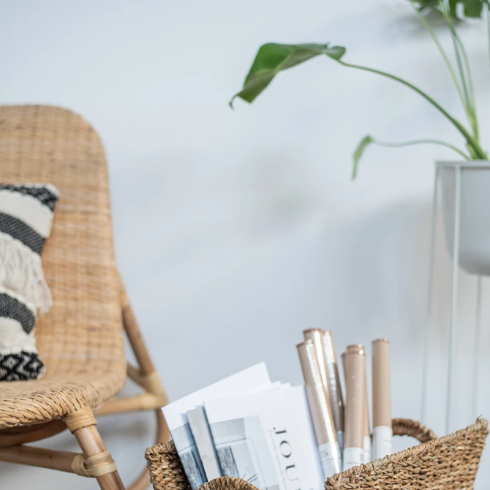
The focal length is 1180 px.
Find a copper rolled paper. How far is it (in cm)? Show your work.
Position in the image: (319, 409)
Edges: (304, 341), (333, 473)
Span in pixels = √((333 - 304)² + (473 - 341)²) = 135 px
Real span ≈ 19.2 cm
Depth = focal length × real span / span in pixels = 1180 × 19.2 / 135 = 167.8 cm
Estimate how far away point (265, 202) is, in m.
2.261
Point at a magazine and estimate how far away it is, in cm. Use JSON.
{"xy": [189, 445], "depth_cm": 157.8}
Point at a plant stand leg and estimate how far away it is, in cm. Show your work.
Position in the image: (454, 305)
Edges: (447, 432), (458, 167)
Span in pixels = √((458 - 447)² + (432 - 167)²) = 265 px
Real span ≈ 43.9 cm
Depth = focal length × real span / span in pixels = 1180 × 43.9 / 265 = 195.5 cm
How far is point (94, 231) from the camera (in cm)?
210.3
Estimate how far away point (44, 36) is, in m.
2.266
